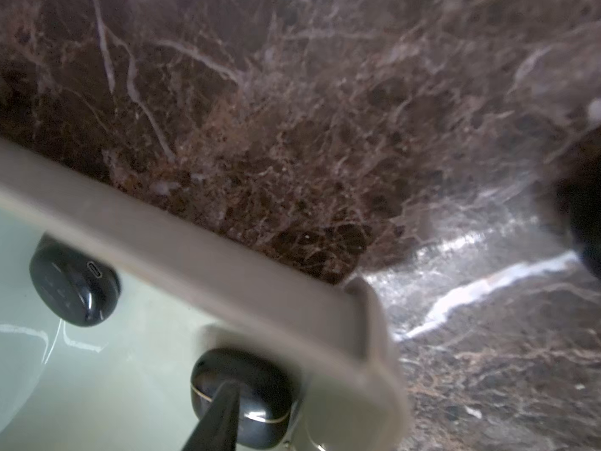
(1) If I'm looking through this camera, how far away is the point at column 56, row 366? In m, please. Answer in a sentence.
Solution: I'd estimate 0.173 m.
(2) How far away from the viewer does the point at column 518, row 380 sit? In m, please. Answer in a sentence.
Solution: Its depth is about 0.121 m.
(3) Which is nearer to the camera, would you say: the point at column 347, row 24 or the point at column 109, row 189? Answer in a sentence.
Solution: The point at column 347, row 24 is nearer the lens.
(4) What is the depth value of the point at column 457, row 87? In m, please. Answer in a sentence.
Solution: It's 0.088 m away.
(5) Length of the straight line joining the point at column 347, row 24 and the point at column 457, row 87? In m, please. Tell me briefly.
Solution: Roughly 0.037 m.
(6) From the camera, how far is the point at column 18, row 100? In m, please. Answer in a sentence.
Solution: It's 0.128 m away.
